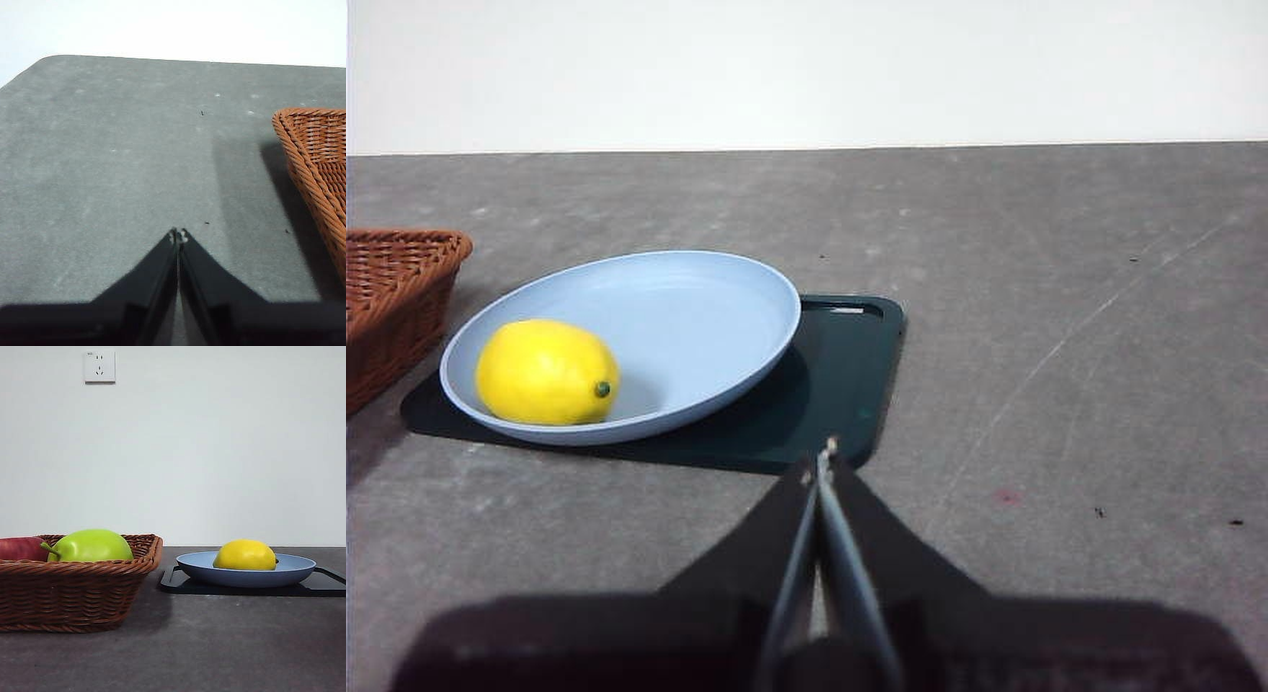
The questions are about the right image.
1. How wide is the lemon @ (545, 373), so I know how far to open the claw in m?
Around 0.066 m, I'd say.
2. Checking: how far is the plate @ (706, 309) from the lemon @ (545, 373) in m?
They're about 0.138 m apart.
3. How far back from the lens is the plate @ (706, 309) in m?
Roughly 0.423 m.
4. Camera-to-lemon @ (545, 373) range in m?
I'd say 0.301 m.
